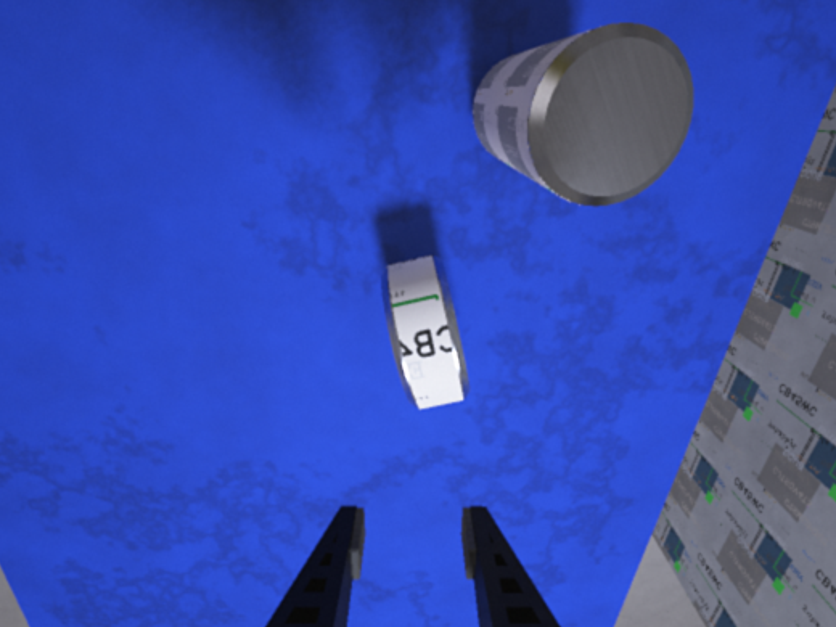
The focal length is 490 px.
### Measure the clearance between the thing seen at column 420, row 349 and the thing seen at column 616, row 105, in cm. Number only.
6

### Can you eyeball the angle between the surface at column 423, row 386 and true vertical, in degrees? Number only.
75

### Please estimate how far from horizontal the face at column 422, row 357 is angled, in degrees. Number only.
9

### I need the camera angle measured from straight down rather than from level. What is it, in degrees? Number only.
23

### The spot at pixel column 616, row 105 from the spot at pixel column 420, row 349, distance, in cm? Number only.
13

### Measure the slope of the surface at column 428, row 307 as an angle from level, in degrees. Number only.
42

